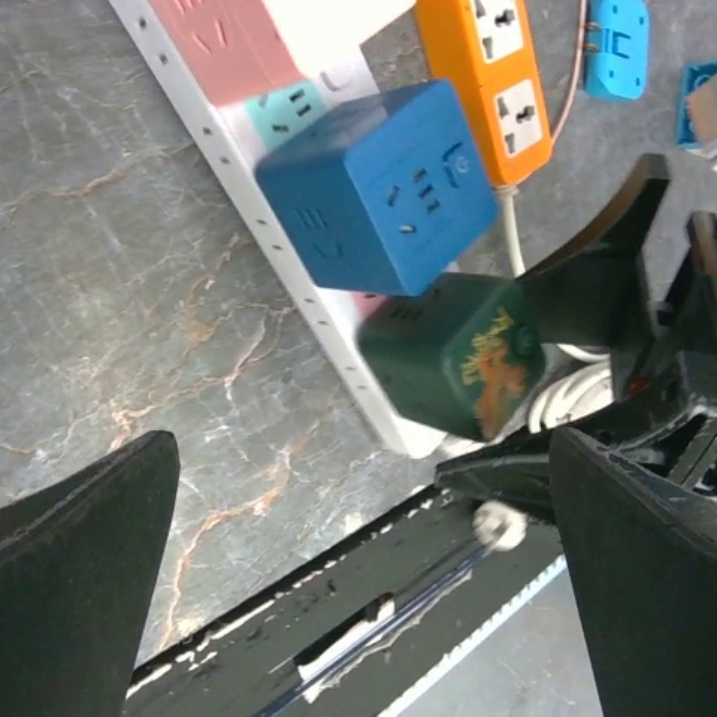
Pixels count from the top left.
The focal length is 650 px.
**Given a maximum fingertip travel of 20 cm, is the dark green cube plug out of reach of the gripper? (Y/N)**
N

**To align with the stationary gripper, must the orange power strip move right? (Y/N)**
N

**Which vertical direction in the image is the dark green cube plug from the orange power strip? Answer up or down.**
down

